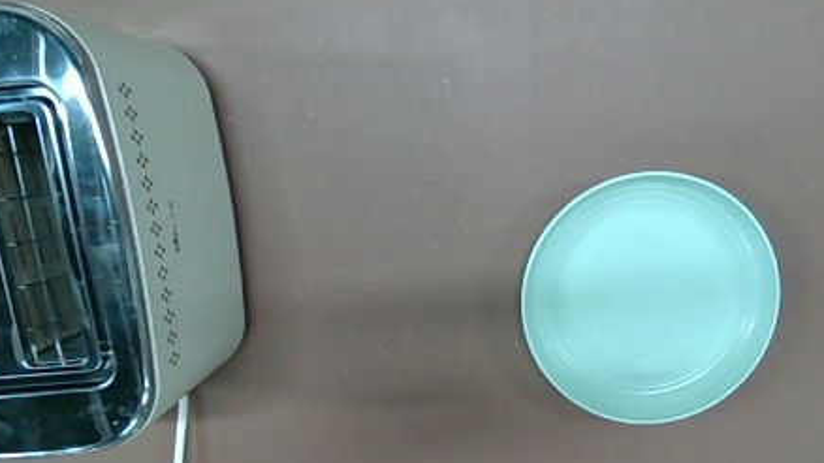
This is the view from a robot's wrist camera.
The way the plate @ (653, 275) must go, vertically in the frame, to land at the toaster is up.
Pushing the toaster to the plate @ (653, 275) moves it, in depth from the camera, farther
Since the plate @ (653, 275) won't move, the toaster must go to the right in the image to meet it.
